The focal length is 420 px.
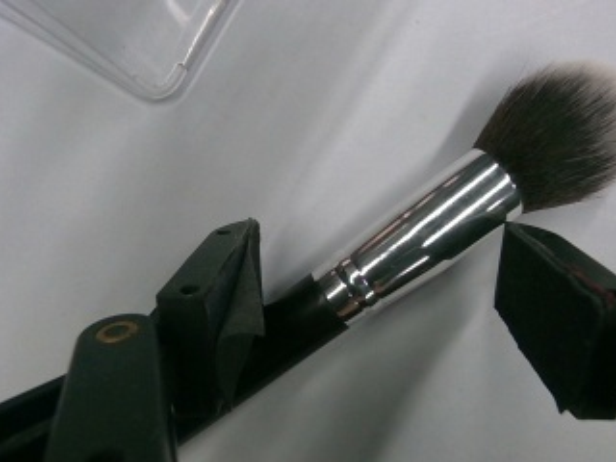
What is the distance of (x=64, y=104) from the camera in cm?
11.7

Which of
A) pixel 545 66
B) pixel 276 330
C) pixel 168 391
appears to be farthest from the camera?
pixel 545 66

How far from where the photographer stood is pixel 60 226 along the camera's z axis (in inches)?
4.58

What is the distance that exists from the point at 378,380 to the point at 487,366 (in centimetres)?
3.0

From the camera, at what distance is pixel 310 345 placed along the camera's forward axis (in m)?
0.091

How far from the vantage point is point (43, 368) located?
117 mm

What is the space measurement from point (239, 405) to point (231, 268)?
51 millimetres

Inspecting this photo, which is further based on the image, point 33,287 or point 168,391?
point 33,287

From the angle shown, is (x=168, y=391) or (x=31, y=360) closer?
(x=168, y=391)

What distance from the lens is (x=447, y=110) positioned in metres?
0.111

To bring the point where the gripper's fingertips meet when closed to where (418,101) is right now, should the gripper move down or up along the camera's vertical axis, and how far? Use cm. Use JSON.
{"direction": "up", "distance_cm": 4.3}

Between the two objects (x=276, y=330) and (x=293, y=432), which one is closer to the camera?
(x=276, y=330)

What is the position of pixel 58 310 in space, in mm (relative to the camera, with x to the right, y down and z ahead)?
(-66, 21, 116)

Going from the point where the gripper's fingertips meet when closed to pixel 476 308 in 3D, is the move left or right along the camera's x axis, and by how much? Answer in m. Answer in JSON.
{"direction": "right", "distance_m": 0.028}

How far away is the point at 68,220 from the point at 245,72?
62 mm

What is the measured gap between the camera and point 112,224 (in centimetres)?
11.6

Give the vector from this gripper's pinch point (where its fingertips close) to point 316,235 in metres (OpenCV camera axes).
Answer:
(-0.016, -0.006, 0.001)

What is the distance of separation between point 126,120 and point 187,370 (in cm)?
7.6

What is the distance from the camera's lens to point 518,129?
0.085m

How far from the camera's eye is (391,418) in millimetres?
112

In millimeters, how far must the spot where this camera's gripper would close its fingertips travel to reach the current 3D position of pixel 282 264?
25

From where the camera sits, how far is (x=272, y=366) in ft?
0.299

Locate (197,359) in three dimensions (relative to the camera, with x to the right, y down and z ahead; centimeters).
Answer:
(-1.7, 2.0, 6.8)

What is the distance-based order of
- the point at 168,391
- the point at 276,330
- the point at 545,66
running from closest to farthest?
the point at 168,391
the point at 276,330
the point at 545,66

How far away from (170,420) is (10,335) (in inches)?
3.49

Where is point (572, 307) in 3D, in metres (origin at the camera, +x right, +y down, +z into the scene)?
(0.044, 0.013, 0.066)

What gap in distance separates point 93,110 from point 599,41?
0.140 metres
